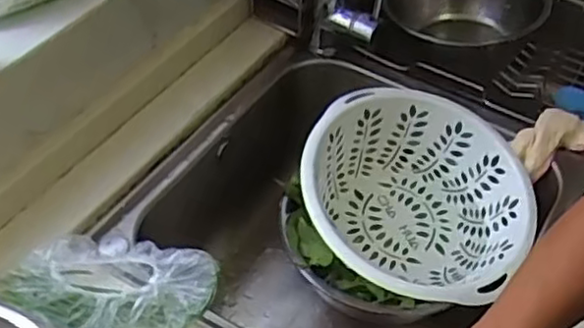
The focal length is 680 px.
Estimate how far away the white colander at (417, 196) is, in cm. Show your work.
Edge pixels: (302, 196), (534, 196)
Real span ≈ 28.3 cm
Span in the image = 534 − 302 = 232 px
Distance = focal length × real span / span in the image = 680 × 28.3 / 232 = 82.9 cm
